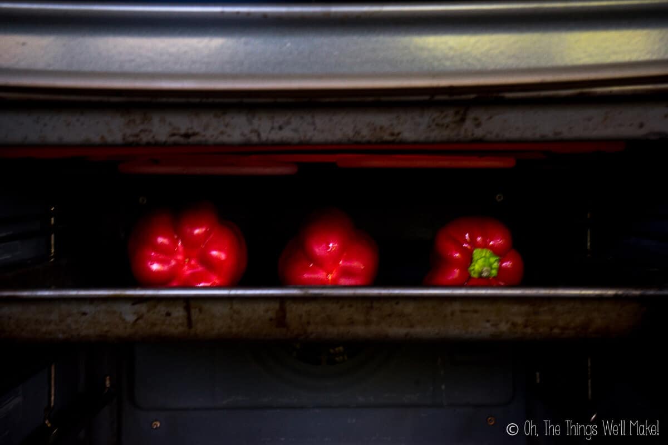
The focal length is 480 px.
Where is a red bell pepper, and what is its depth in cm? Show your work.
Pixel: (187, 250)
Endpoints: (128, 247), (246, 251)
Size in pixels = √((246 - 128)² + (251 - 247)²) = 118 px
True size ≈ 9.0 cm
Distance from the camera = focal length × true size / size in pixels = 480 × 9.0 / 118 = 36.6 cm
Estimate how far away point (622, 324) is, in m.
0.275
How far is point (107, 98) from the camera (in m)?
0.268
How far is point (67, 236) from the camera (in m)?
0.413
